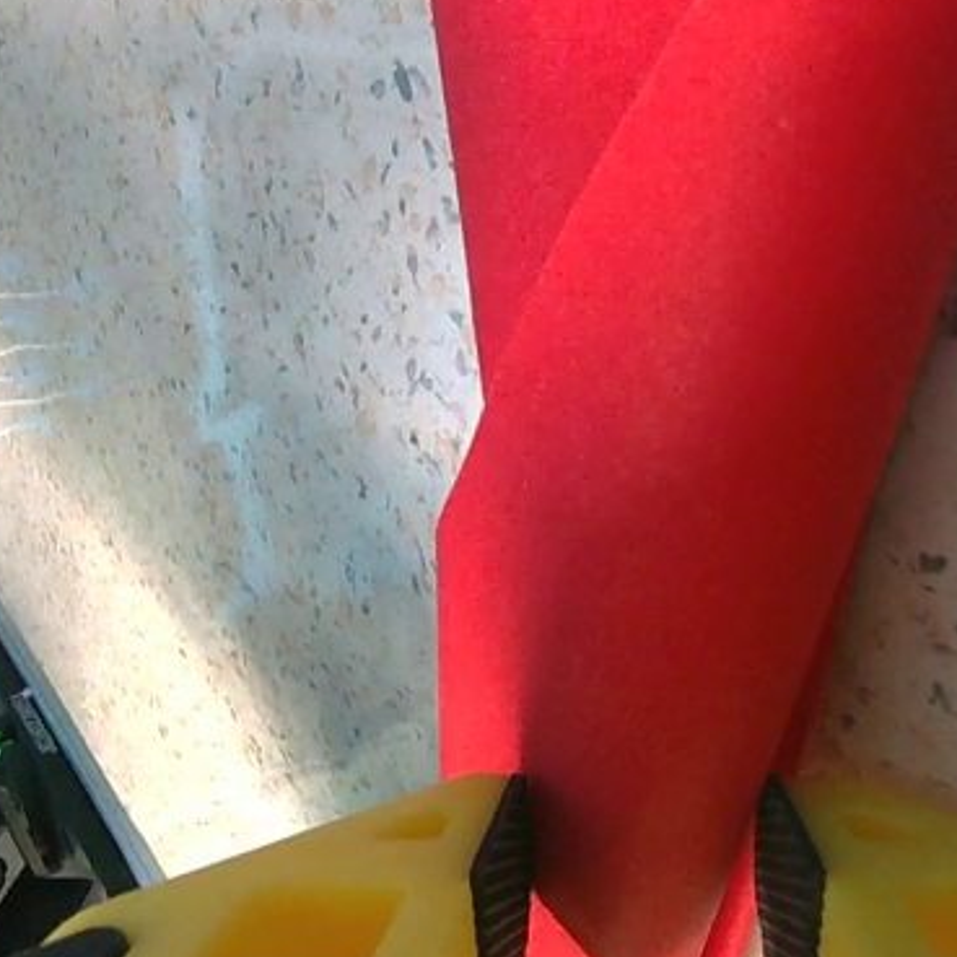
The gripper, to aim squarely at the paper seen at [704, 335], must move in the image up.
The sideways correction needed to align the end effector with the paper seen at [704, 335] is 0.4 cm to the right.
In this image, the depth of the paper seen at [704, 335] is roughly 6.9 cm.
